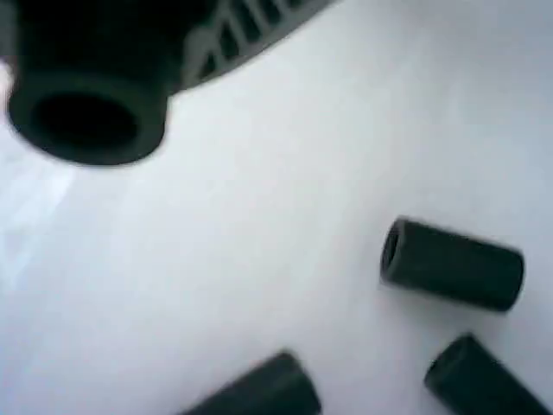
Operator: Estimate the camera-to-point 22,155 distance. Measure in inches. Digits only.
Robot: 9.3
